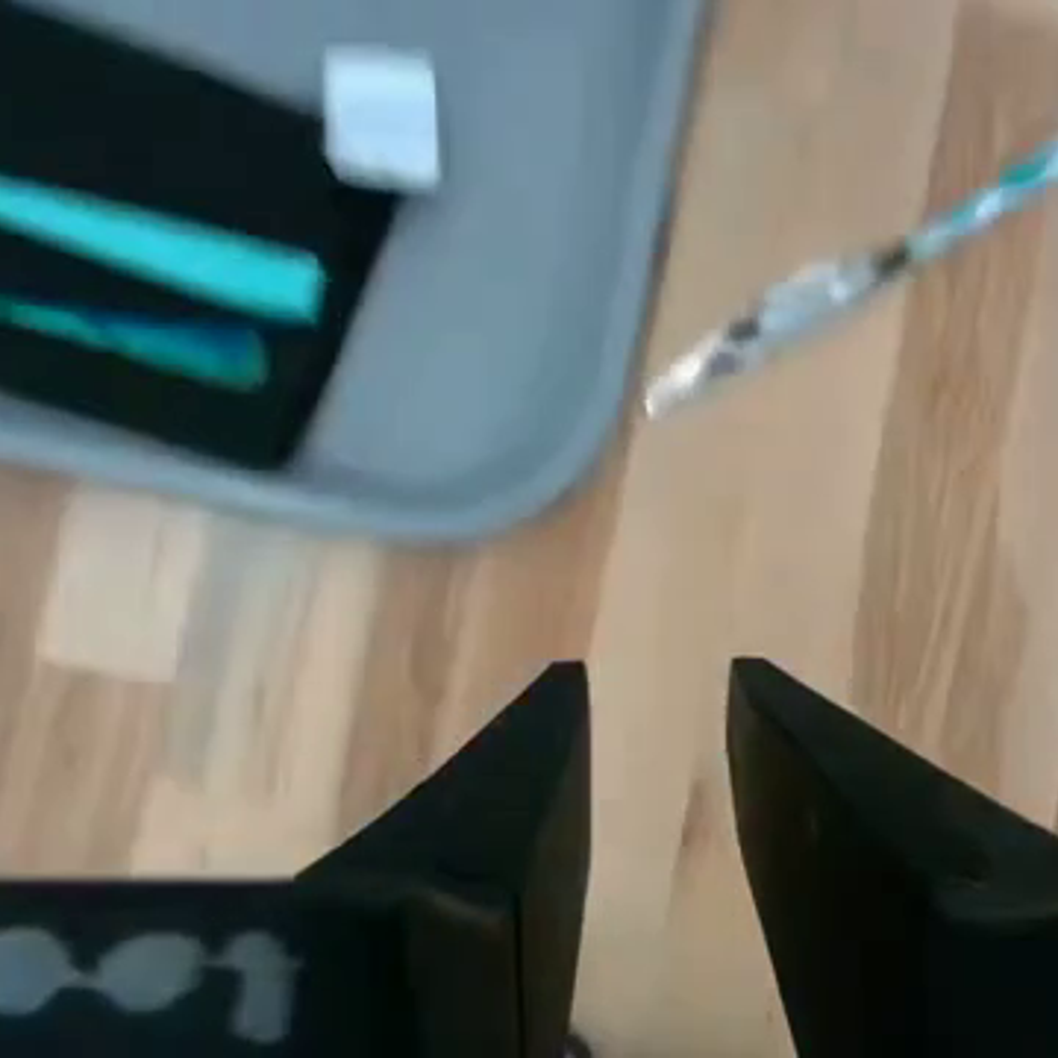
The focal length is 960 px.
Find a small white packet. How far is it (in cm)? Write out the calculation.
Location: (377, 121)
Edges: (324, 119), (436, 119)
Span in the image = 436 - 324 = 112 px
Physical span ≈ 3.6 cm
Depth = focal length * physical span / span in the image = 960 * 3.6 / 112 = 30.9 cm
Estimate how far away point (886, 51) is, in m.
0.346
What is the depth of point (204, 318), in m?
0.303
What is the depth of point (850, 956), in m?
0.071
